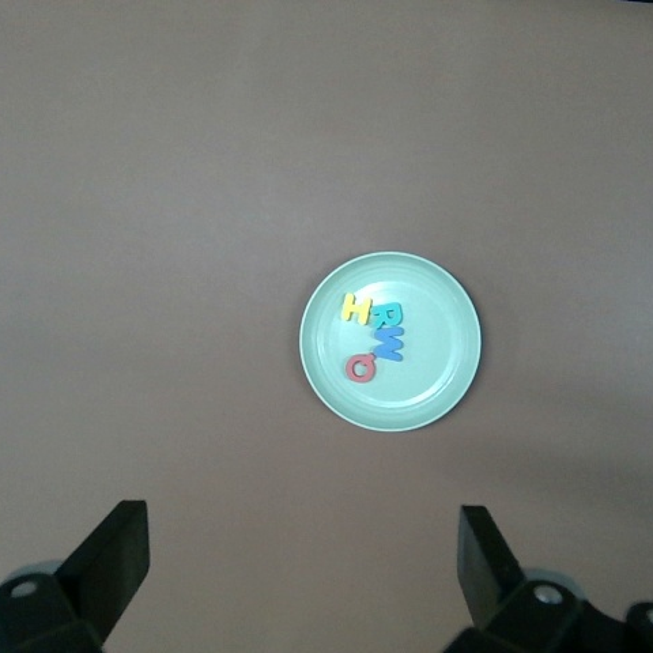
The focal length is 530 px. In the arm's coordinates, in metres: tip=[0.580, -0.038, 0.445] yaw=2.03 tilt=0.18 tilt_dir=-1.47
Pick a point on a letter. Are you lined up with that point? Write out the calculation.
Letter: pixel (365, 361)
Where the gripper would land: (393, 375)
Offset right in the picture ≈ -0.032 m
Offset up in the picture ≈ 0.017 m
Picture right, in the arm's axes = (cos(yaw), sin(yaw)) = (cos(2.03), sin(2.03)) = (-0.443, 0.896)
Picture up, in the arm's axes = (-sin(yaw), cos(yaw)) = (-0.896, -0.443)
Move = offset right · picture right + offset up · picture up = -0.032 · (-0.443, 0.896) + 0.017 · (-0.896, -0.443) = (-0.001, -0.036) m
Target = tip + move = (0.580, -0.038) + (-0.001, -0.036) = (0.579, -0.074) m
Length of the move = √((-0.001)² + (-0.036)²) = 0.036 m
Lined up (within 0.02 m)? 0.036 ≥ 0.02, so no
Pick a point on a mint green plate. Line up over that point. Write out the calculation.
Mint green plate: pixel (412, 391)
Where the gripper would land: (393, 375)
Offset right in the picture ≈ 0.022 m
Offset up in the picture ≈ -0.016 m
Picture right, in the arm's axes = (cos(yaw), sin(yaw)) = (cos(2.03), sin(2.03)) = (-0.443, 0.896)
Picture up, in the arm's axes = (-sin(yaw), cos(yaw)) = (-0.896, -0.443)
Move = offset right · picture right + offset up · picture up = 0.022 · (-0.443, 0.896) + (-0.016) · (-0.896, -0.443) = (0.005, 0.027) m
Target = tip + move = (0.580, -0.038) + (0.005, 0.027) = (0.585, -0.011) m
Length of the move = √(0.005² + 0.027²) = 0.027 m
Lined up to begin with (within 0.02 m)? 0.027 ≥ 0.02, so no
